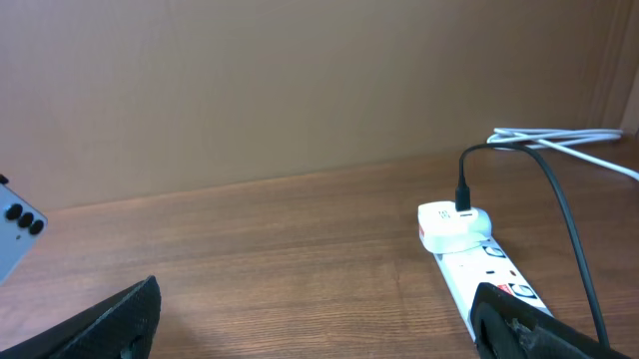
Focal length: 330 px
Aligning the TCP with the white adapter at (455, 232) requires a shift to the right.
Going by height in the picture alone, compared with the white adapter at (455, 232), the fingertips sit lower.
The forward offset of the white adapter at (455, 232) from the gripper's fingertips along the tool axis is 7.8 in.
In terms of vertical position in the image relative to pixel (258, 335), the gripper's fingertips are further up.
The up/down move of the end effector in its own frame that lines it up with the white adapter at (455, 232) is 4.4 in down.
